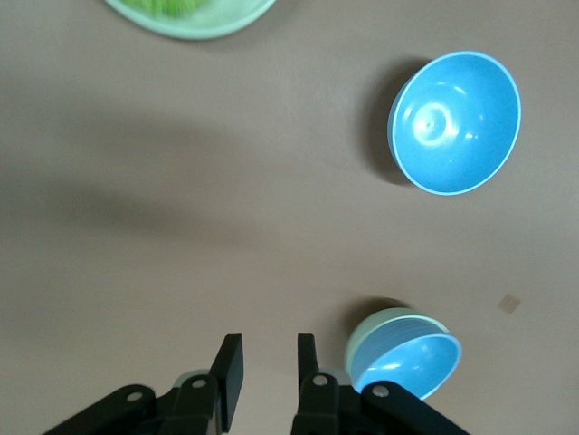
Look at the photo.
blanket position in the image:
blanket not found
